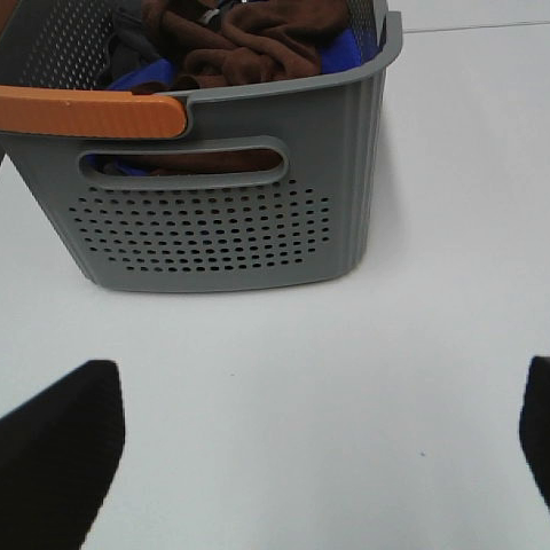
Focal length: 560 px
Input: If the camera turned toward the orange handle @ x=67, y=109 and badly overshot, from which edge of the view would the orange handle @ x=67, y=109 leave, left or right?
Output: Right.
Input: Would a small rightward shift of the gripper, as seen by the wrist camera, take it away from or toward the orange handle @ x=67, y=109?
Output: Away from.
